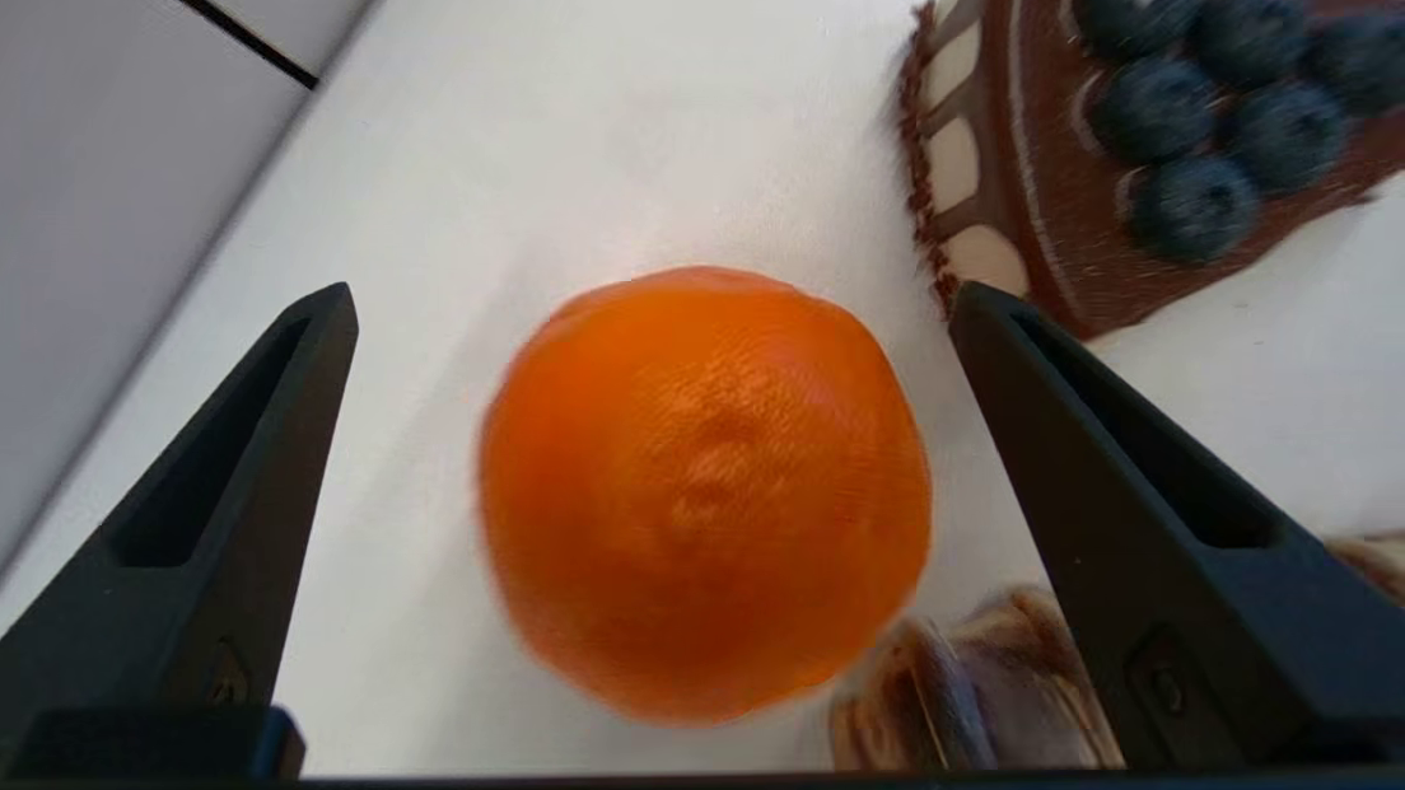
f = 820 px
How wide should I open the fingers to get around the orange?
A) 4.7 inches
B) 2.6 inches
B

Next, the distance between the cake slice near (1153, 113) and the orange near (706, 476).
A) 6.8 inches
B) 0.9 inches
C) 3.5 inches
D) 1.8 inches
C

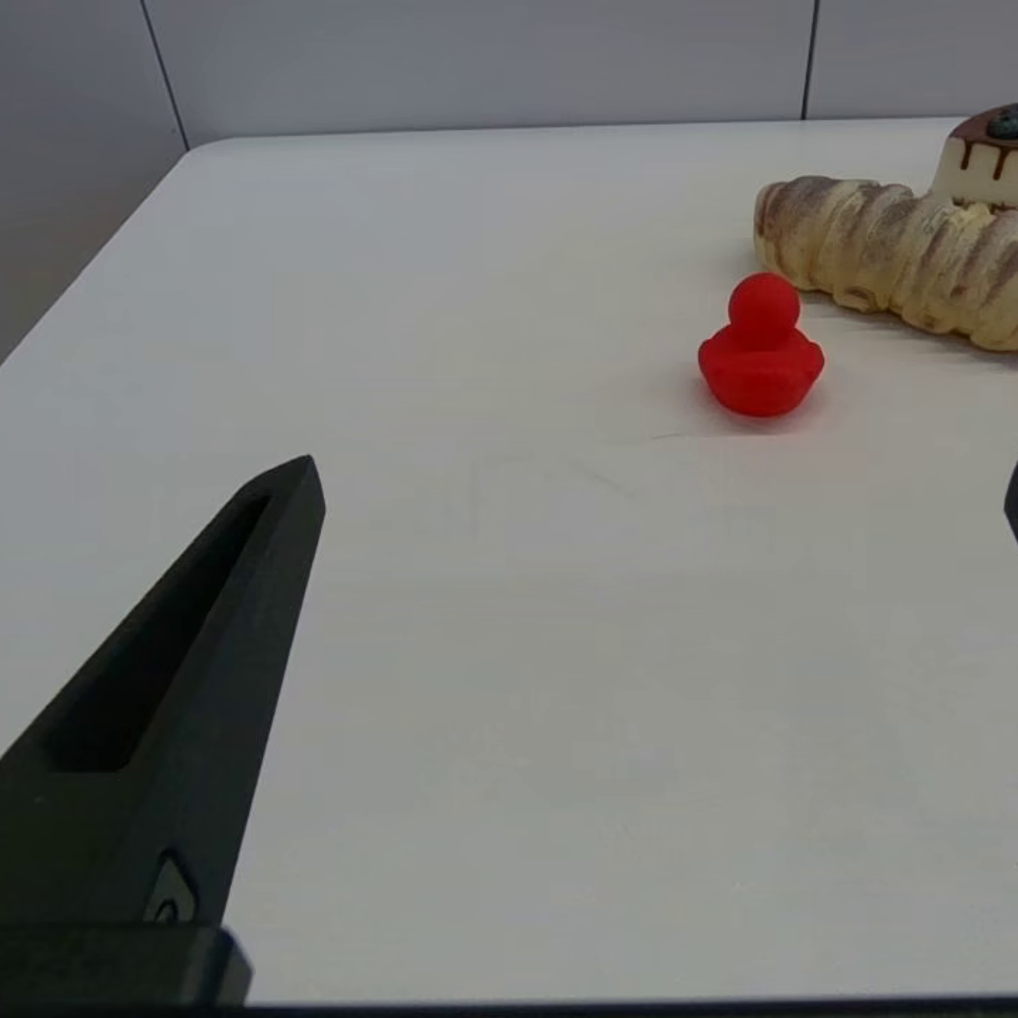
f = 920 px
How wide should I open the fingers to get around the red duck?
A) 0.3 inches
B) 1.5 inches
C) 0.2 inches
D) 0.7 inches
B

